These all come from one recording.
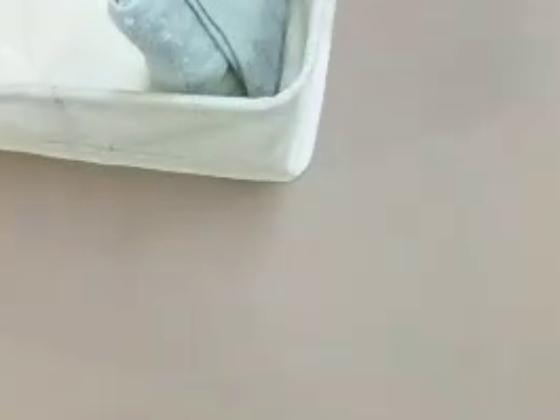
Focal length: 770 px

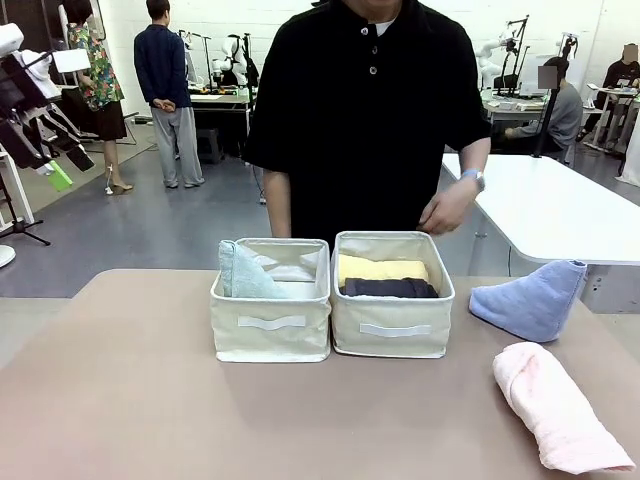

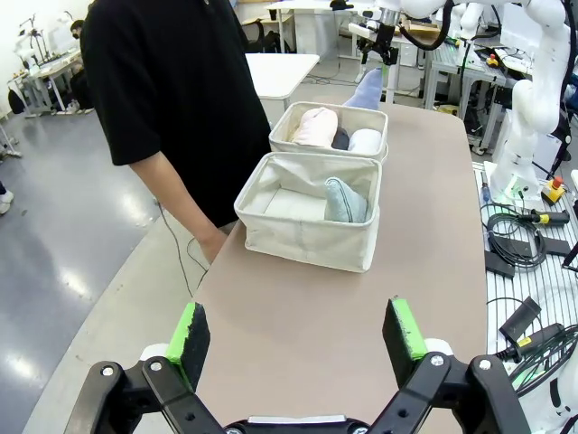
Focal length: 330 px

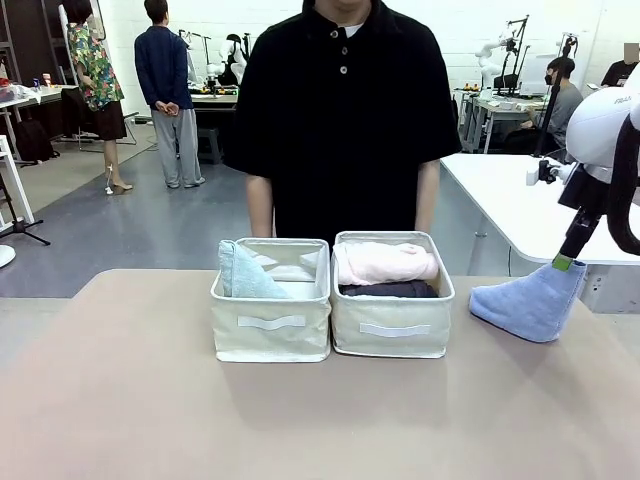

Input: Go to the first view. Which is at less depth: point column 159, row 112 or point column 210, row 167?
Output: The nearer one is point column 159, row 112.
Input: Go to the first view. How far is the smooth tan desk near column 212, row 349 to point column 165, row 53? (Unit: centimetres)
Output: It comes to 21.5 cm.
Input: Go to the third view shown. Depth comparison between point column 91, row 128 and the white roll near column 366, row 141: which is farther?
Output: Farther: point column 91, row 128
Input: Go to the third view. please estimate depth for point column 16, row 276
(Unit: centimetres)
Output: Somewhere near 180.5 cm.
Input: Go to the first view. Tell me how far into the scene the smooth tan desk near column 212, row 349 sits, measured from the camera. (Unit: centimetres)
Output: Estimated at 49.5 cm.
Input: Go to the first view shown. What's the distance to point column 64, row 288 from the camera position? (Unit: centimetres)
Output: Roughly 49.9 cm from the viewpoint.
